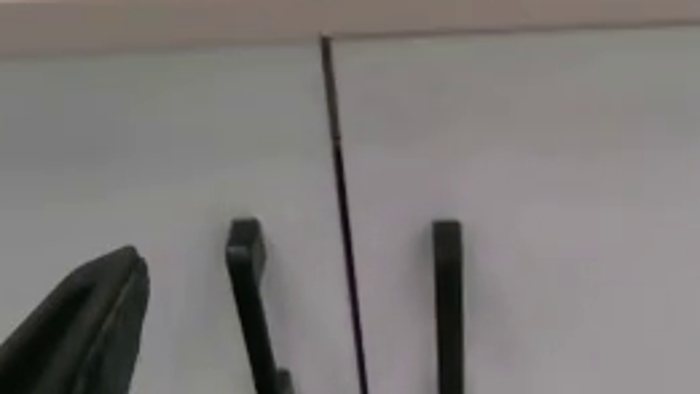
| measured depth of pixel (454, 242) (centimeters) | 34 |
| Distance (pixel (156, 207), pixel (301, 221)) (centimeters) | 6 |
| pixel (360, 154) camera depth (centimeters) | 34 |
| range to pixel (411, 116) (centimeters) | 33 |
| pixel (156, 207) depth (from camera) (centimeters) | 36 |
